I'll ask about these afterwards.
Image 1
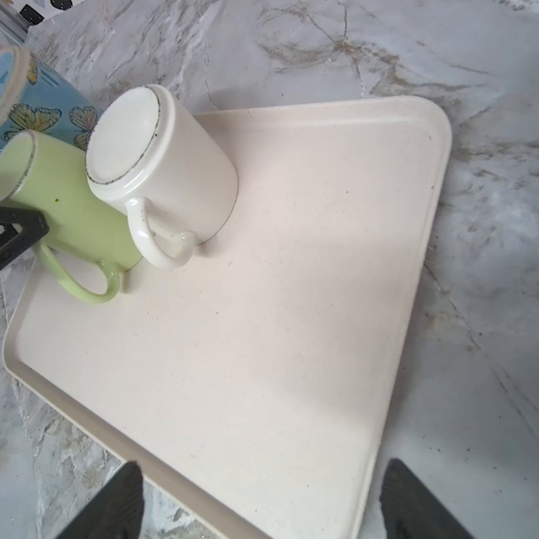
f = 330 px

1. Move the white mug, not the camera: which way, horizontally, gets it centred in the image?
right
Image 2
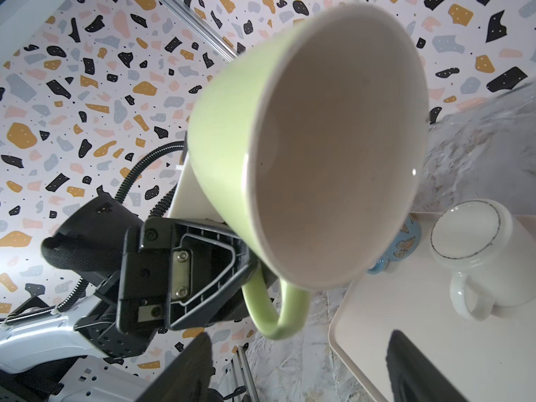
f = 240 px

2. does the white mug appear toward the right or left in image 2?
right
